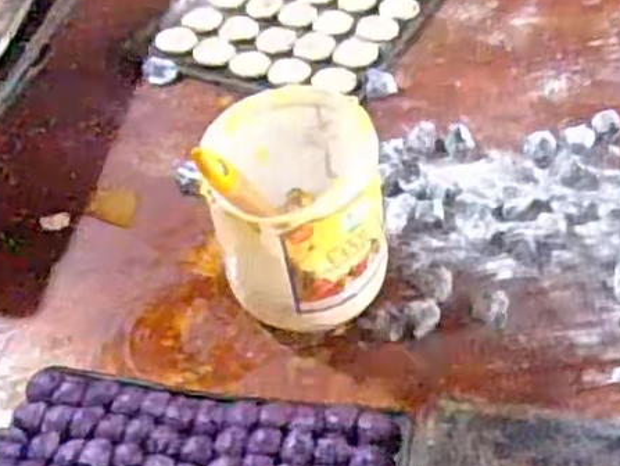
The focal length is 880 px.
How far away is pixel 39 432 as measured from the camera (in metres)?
0.734

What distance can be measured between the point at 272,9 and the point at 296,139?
0.414 metres

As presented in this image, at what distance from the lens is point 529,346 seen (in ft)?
2.494

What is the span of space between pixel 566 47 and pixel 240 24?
0.411 metres

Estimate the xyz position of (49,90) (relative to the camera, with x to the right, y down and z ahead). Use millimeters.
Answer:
(-292, -160, 1000)

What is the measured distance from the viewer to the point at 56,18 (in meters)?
1.055

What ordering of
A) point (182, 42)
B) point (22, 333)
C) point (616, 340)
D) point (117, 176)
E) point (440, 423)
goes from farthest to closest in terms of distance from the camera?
point (182, 42) → point (117, 176) → point (22, 333) → point (616, 340) → point (440, 423)

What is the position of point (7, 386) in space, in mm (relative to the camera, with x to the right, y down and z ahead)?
(-266, 135, 791)

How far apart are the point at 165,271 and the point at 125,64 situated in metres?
0.330

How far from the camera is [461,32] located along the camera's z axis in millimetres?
1089

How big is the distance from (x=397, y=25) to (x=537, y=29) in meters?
0.178

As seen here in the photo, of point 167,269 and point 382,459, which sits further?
point 167,269

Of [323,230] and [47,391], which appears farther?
[47,391]

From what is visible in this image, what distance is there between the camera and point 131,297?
0.859m

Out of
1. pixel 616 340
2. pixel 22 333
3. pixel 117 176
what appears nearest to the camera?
pixel 616 340

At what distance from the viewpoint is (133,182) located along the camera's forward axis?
3.166 ft

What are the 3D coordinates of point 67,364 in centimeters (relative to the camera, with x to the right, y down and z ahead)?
(-22.0, 11.9, 81.1)

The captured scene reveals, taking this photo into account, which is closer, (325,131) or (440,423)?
(440,423)

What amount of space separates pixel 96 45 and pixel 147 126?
0.136 m

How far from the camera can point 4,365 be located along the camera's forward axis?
0.814 metres

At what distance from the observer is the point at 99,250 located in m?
0.906

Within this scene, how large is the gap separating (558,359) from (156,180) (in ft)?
1.533

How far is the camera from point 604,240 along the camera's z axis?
0.802 m
